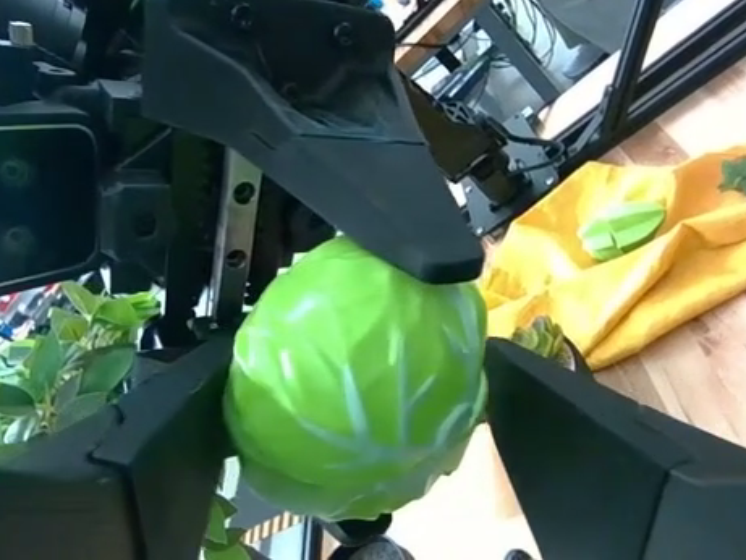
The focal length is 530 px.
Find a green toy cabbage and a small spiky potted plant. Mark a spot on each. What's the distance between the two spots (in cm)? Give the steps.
Green toy cabbage: at (355, 398), depth ≈ 7.9 cm
Small spiky potted plant: at (541, 339), depth ≈ 45.2 cm
Offset across the image ≈ 18.9 cm
Depth offset = 45.2 − 7.9 = 37.3 cm
Total distance = √(offset across the image² + depth offset²) = √(18.9² + 37.3²) = 41.8 cm
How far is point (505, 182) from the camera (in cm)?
68.0
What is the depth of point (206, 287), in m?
0.15
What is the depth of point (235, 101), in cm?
10.5
